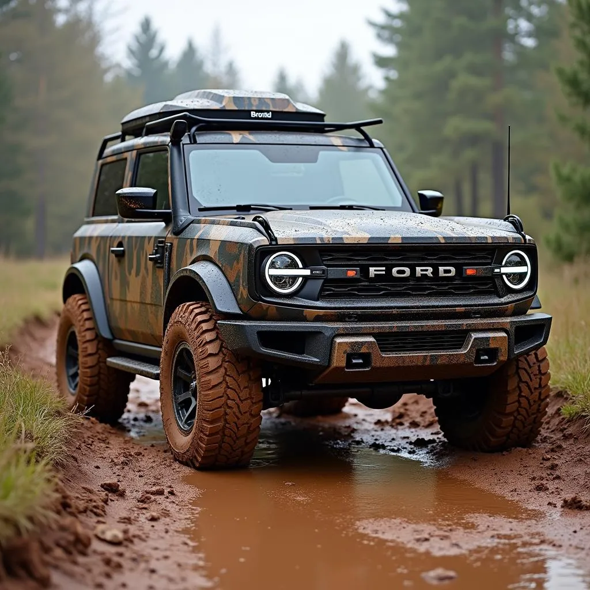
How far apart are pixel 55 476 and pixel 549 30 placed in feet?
113

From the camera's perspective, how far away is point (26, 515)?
12.3 ft

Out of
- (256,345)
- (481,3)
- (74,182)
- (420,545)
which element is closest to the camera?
(420,545)

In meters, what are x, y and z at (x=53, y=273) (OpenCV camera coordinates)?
(-5.50, -0.48, 22.52)

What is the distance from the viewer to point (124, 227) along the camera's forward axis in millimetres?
7500

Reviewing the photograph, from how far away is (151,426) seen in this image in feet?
26.4

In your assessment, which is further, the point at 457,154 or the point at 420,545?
the point at 457,154

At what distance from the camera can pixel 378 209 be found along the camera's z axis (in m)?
6.91

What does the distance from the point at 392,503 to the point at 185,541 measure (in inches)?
50.6

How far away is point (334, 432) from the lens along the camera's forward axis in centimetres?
774

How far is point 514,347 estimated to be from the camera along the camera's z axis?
582 centimetres

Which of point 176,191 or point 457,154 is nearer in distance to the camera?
point 176,191

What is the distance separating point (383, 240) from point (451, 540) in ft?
5.84

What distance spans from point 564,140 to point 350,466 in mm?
30549

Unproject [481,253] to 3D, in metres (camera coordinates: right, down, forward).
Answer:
(1.11, -0.24, 5.87)

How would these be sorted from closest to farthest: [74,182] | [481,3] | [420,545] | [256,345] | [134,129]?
[420,545], [256,345], [134,129], [481,3], [74,182]

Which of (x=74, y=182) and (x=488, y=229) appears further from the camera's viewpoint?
(x=74, y=182)

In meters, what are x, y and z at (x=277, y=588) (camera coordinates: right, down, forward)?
(-0.07, 1.14, 3.85)

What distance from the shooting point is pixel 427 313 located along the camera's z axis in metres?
5.64

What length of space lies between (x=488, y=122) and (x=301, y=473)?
28.9m

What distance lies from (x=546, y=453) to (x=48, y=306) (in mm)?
11247

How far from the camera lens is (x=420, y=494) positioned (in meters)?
5.45

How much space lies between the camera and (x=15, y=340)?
11.2m
